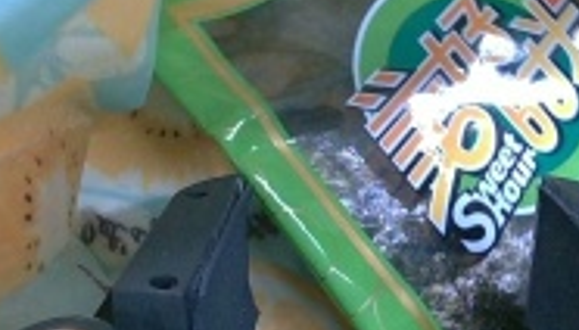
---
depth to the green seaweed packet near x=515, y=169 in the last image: 11.6cm
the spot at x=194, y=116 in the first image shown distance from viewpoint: 11.5cm
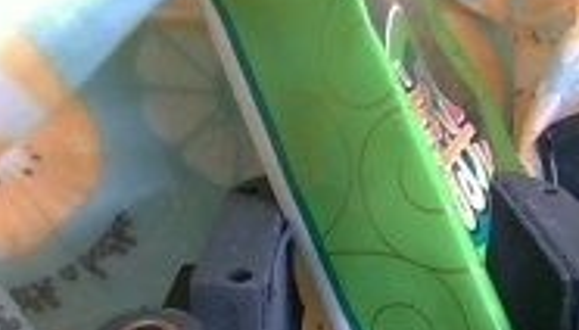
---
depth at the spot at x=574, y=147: 15.9cm
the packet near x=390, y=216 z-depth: 8.5cm
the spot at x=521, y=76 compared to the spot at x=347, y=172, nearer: the spot at x=347, y=172
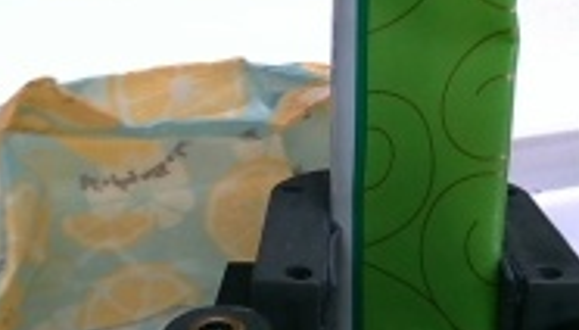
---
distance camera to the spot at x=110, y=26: 39.9cm
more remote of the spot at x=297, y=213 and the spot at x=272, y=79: the spot at x=272, y=79
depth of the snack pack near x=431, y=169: 8.4cm
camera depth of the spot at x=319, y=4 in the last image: 45.7cm
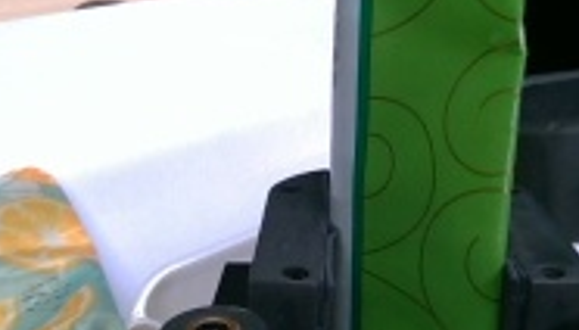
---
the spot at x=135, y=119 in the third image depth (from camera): 23.5cm
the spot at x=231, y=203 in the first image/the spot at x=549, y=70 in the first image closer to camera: the spot at x=231, y=203 in the first image
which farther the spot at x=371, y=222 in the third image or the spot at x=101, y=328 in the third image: the spot at x=101, y=328 in the third image
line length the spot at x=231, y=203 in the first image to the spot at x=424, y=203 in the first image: 3.7cm
